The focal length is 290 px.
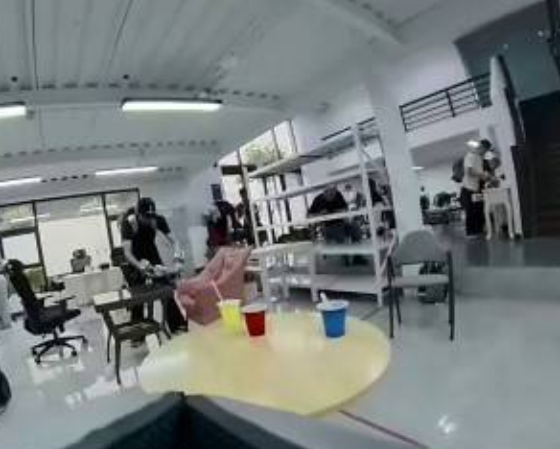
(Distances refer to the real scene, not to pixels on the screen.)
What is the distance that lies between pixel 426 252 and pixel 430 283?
308 millimetres

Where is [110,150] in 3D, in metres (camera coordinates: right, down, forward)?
(-2.903, -1.397, 4.511)

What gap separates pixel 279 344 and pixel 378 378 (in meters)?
0.289

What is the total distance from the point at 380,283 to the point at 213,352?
288.2 cm

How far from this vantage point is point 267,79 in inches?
153.96

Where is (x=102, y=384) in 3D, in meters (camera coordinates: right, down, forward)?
(-1.351, 1.309, 1.824)

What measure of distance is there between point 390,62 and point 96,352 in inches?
187.45

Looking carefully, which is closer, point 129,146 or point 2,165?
point 2,165

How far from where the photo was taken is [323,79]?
4070 millimetres

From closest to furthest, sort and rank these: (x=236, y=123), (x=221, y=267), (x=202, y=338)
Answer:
(x=202, y=338) → (x=221, y=267) → (x=236, y=123)

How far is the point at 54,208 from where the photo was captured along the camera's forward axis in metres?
4.242

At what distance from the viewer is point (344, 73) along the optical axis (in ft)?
12.577

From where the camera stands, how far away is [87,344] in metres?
2.690

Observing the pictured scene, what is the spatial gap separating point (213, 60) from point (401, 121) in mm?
2245

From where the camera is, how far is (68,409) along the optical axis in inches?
56.30

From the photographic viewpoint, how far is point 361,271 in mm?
4159

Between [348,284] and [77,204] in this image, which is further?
[77,204]

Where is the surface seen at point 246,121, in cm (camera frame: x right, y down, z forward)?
(-54.2, -186.1, 523.6)

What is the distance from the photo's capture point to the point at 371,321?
2850 millimetres

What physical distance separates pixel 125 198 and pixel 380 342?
538.4 centimetres

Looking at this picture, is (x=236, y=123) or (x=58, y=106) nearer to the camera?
(x=58, y=106)

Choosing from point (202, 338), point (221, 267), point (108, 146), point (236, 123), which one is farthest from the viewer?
point (236, 123)

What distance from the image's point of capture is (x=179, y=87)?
340.0cm
